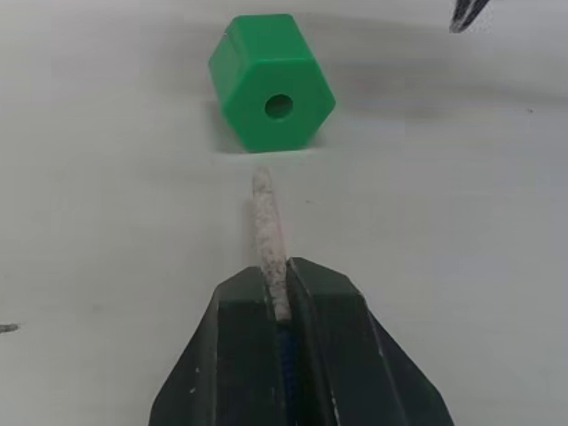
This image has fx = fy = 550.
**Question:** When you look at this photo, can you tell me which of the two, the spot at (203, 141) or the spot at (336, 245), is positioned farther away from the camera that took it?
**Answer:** The spot at (203, 141)

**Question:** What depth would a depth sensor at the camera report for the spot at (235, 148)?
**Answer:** 15.3 cm

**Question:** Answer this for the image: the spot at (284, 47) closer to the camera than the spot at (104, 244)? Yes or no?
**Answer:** No

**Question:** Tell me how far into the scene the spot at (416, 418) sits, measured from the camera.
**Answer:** 6.4 cm

